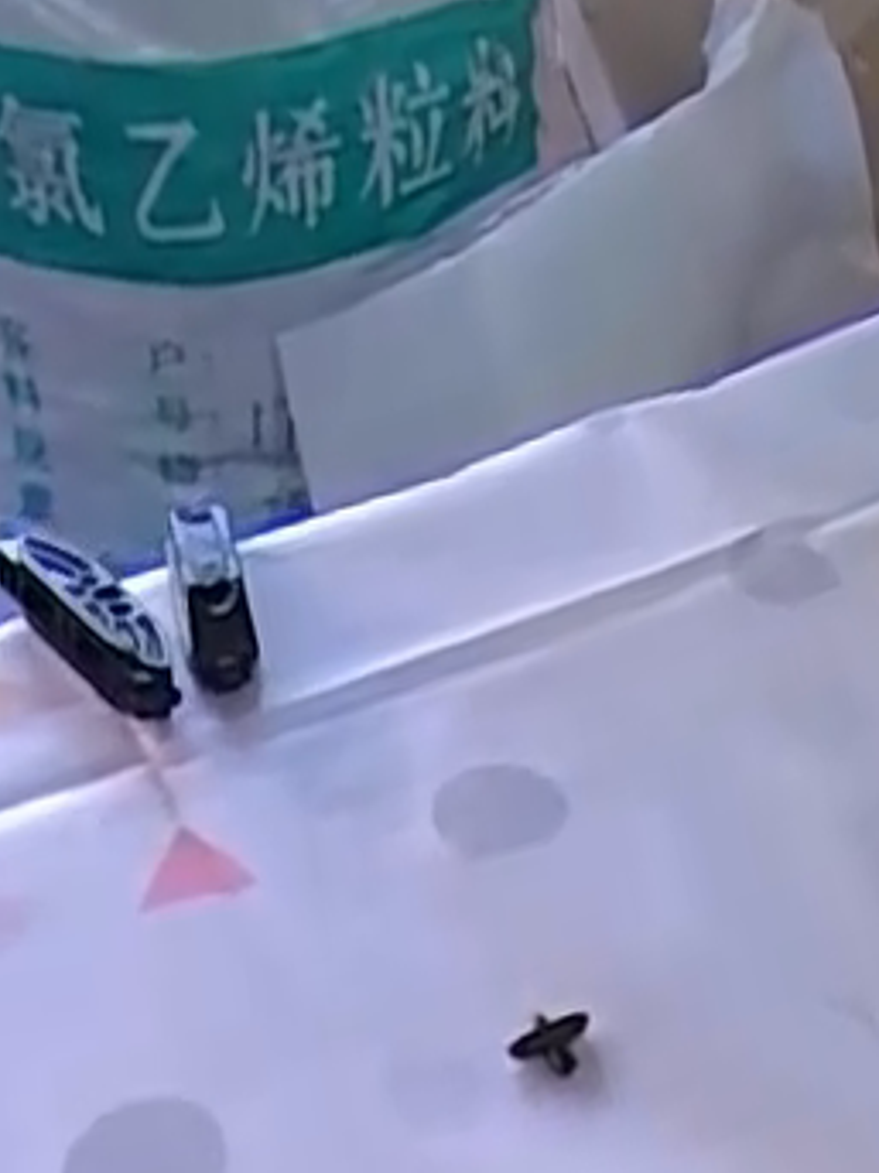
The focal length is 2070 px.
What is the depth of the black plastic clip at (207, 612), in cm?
55.8
